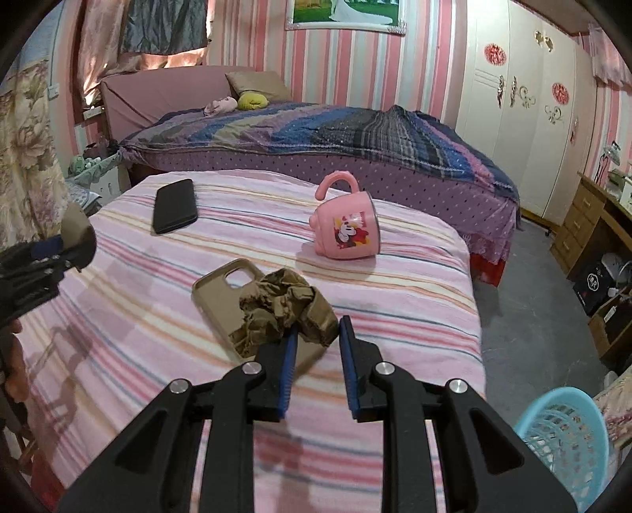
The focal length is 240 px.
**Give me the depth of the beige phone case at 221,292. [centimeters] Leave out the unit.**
24.5

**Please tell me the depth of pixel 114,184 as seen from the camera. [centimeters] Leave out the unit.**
106.2

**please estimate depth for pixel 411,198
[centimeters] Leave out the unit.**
77.5

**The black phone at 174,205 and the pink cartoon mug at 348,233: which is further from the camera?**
black phone

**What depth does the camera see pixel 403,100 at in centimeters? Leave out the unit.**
207.7

